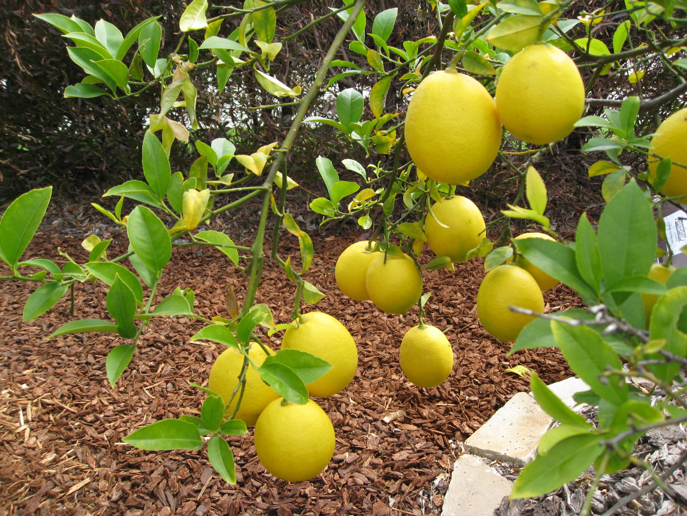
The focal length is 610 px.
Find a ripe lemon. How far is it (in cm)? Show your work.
Pixel: (452, 128)
Edges: (445, 70), (459, 183)
Span in the image = √((459 - 445)² + (183 - 70)²) = 114 px
Actual span ≈ 9.0 cm
Distance = focal length × actual span / span in the image = 610 × 9.0 / 114 = 48.2 cm
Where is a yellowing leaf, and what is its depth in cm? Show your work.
Pixel: (515, 32)
Edges: (488, 41), (541, 22)
Span in the image = √((541 - 488)² + (41 - 22)²) = 56 px
Actual span ≈ 4.1 cm
Distance = focal length × actual span / span in the image = 610 × 4.1 / 56 = 44.7 cm
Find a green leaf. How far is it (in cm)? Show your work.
Pixel: (627, 235)
Edges: (622, 278), (631, 182)
Span in the image = √((631 - 622)² + (278 - 182)²) = 96 px
Actual span ≈ 6.3 cm
Distance = focal length × actual span / span in the image = 610 × 6.3 / 96 = 40.0 cm
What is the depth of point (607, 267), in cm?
39.6
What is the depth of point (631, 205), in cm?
39.7
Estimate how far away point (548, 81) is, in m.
0.440
